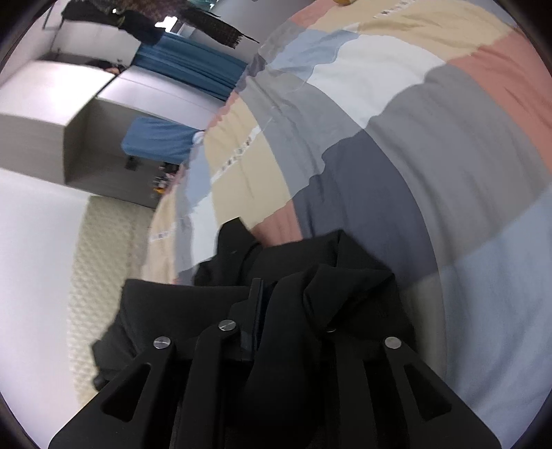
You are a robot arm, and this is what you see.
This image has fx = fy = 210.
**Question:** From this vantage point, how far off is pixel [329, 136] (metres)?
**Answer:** Approximately 0.252 m.

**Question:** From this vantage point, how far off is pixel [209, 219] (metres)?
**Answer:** Approximately 0.534 m.

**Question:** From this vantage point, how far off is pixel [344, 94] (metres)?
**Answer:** Approximately 0.243 m.

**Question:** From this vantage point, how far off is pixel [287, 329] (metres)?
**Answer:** Approximately 0.080 m.

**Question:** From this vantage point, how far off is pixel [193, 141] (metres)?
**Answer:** Approximately 1.075 m.

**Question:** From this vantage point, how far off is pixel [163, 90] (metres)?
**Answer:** Approximately 1.196 m.

